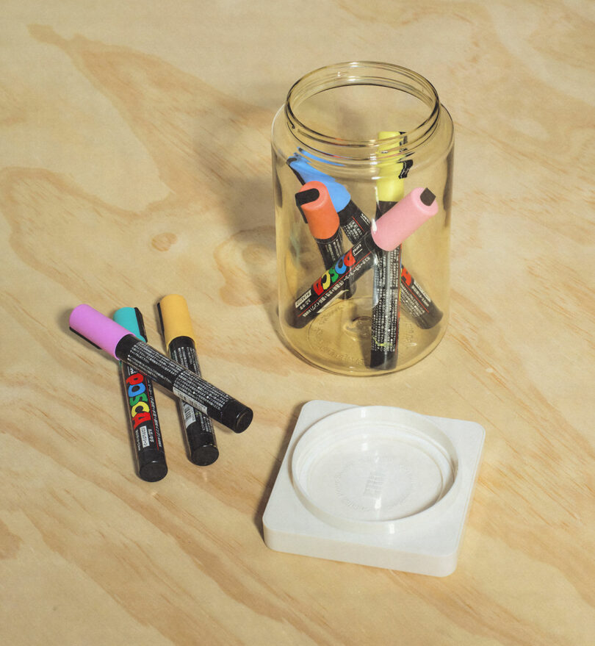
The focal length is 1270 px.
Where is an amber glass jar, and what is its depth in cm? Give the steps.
Location: (362, 183)
Opposite edges: (362, 62), (364, 375)
Span in the image = √((364 - 362)² + (375 - 62)²) = 313 px
Actual span ≈ 20.3 cm
Distance = focal length × actual span / span in the image = 1270 × 20.3 / 313 = 82.4 cm
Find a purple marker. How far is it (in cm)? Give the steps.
Location: (159, 367)
Opposite edges: (70, 313), (248, 425)
Span in the image = √((248 - 70)² + (425 - 313)²) = 210 px
Actual span ≈ 13.1 cm
Distance = focal length × actual span / span in the image = 1270 × 13.1 / 210 = 79.2 cm
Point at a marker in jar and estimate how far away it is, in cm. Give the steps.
Location: (387, 267)
Opposite edges: (383, 369), (391, 133)
Span in the image = √((391 - 383)² + (369 - 133)²) = 236 px
Actual span ≈ 14.9 cm
Distance = focal length × actual span / span in the image = 1270 × 14.9 / 236 = 80.2 cm
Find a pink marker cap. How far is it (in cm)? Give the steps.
Location: (404, 218)
Opposite edges: (375, 243), (433, 193)
Span in the image = √((433 - 375)² + (243 - 193)²) = 77 px
Actual span ≈ 4.5 cm
Distance = focal length × actual span / span in the image = 1270 × 4.5 / 77 = 74.2 cm
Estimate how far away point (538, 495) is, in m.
0.74
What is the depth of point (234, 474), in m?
0.76
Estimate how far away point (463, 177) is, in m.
0.98
